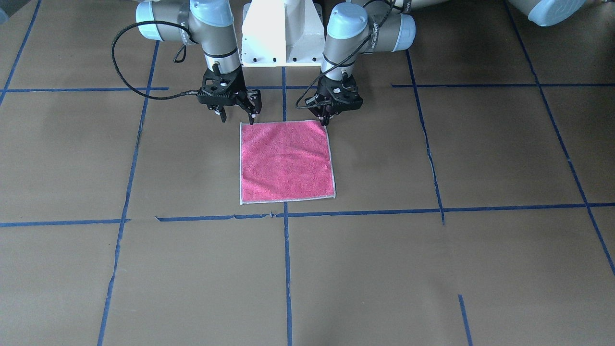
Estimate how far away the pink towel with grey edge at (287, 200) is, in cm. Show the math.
Edge pixels: (239, 202), (335, 198)
True size ≈ 24.3 cm
Size in the image = sqrt((335 - 239)^2 + (202 - 198)^2) = 96 px
Focal length ≈ 330 px
Depth = focal length * true size / size in the image = 330 * 24.3 / 96 = 83.5 cm
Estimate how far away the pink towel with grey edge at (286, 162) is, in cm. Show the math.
Edge pixels: (239, 163), (332, 160)
True size ≈ 25.0 cm
Size in the image = sqrt((332 - 239)^2 + (163 - 160)^2) = 93 px
Depth = focal length * true size / size in the image = 330 * 25.0 / 93 = 88.7 cm
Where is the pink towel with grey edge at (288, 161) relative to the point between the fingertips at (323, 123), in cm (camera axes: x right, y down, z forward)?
-9.8, 10.9, -5.2
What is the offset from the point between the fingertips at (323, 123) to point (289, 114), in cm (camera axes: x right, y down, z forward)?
-9.7, -3.1, 1.8
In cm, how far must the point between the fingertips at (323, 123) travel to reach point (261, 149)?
19.1
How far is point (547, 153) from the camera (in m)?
0.938
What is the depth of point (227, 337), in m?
0.722
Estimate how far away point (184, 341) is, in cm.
71.0
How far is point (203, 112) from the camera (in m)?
0.951
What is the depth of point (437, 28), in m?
1.126
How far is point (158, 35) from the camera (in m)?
0.680
